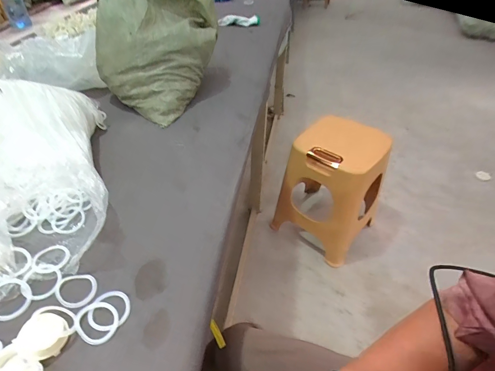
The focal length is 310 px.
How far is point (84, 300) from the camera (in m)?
0.460
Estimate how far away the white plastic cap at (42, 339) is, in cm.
39.8
